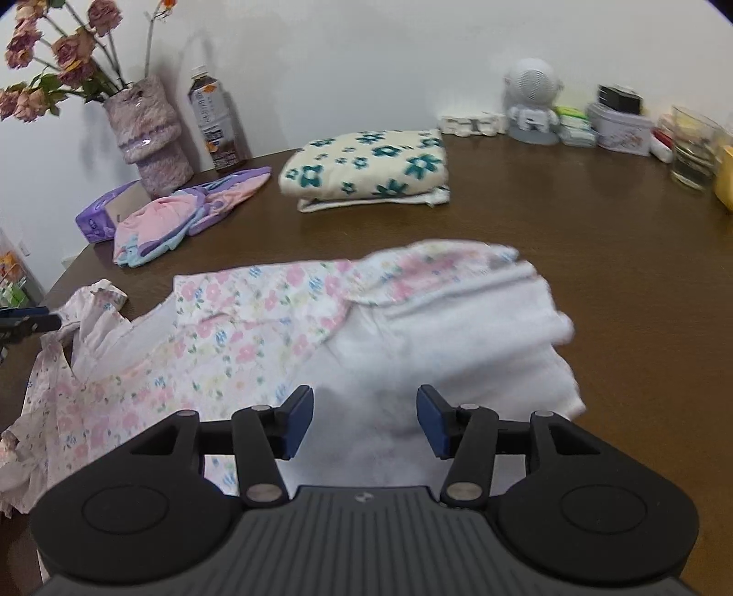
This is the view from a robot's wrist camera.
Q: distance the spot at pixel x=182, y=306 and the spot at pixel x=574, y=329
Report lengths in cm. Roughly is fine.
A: 32 centimetres
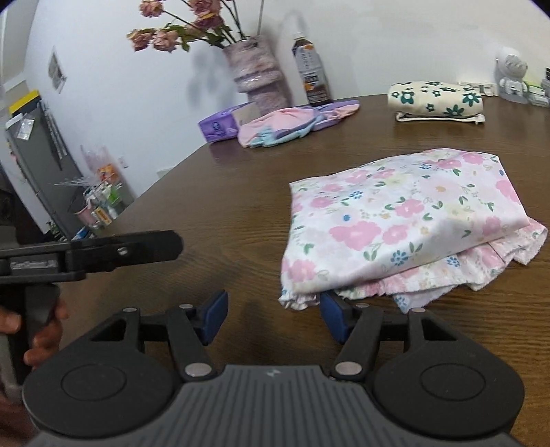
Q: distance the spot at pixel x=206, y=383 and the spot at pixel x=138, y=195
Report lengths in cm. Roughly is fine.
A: 195 centimetres
